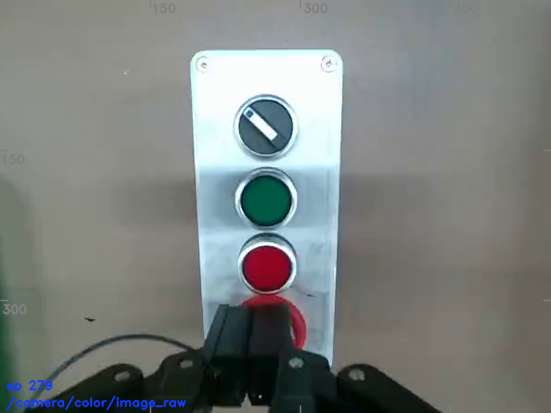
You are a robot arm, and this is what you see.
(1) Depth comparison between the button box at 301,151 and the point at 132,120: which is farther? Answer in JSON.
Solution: {"value": "point at 132,120"}
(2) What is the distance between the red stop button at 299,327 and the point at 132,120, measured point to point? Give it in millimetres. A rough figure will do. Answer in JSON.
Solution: {"value_mm": 170}
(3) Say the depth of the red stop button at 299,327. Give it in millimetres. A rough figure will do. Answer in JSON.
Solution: {"value_mm": 177}
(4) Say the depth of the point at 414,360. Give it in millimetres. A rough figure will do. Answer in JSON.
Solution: {"value_mm": 267}
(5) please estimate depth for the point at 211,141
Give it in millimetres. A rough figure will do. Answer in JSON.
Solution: {"value_mm": 170}
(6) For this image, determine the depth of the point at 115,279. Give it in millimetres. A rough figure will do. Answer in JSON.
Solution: {"value_mm": 261}
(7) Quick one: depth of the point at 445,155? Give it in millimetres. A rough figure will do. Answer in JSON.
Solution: {"value_mm": 237}
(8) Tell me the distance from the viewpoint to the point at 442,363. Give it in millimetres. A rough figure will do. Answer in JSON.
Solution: {"value_mm": 267}
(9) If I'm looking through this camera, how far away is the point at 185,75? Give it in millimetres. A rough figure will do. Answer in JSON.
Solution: {"value_mm": 232}
